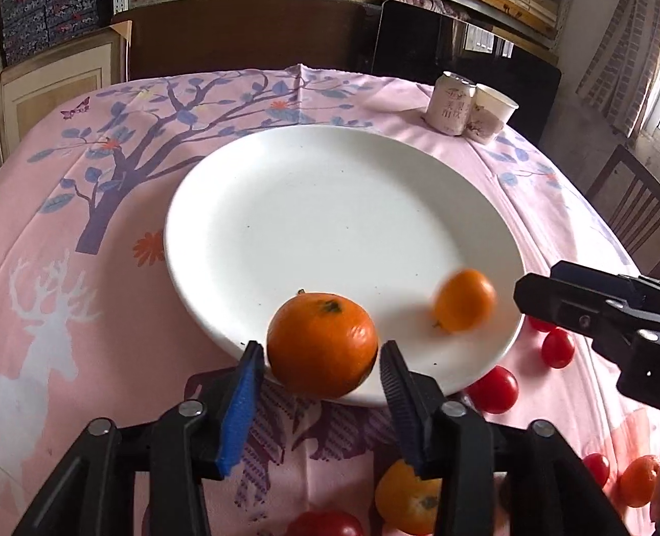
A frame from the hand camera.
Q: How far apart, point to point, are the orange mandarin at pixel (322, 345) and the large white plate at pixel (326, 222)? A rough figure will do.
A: 154 mm
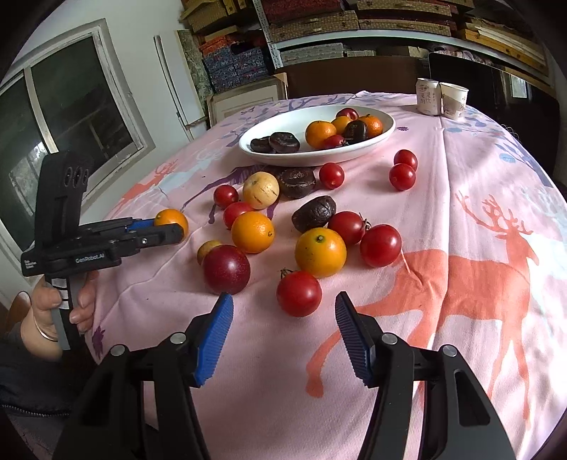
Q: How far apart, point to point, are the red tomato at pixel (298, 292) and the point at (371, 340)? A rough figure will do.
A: 62 mm
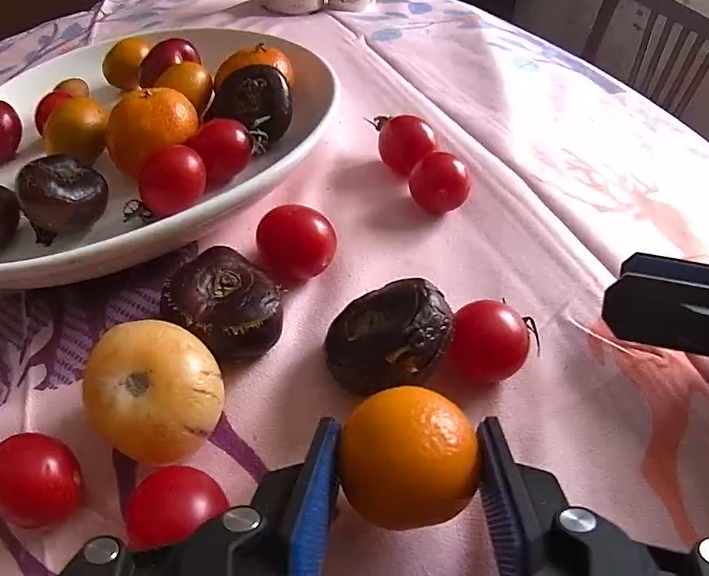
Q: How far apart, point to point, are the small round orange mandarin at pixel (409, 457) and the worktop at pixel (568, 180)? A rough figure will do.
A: 219 mm
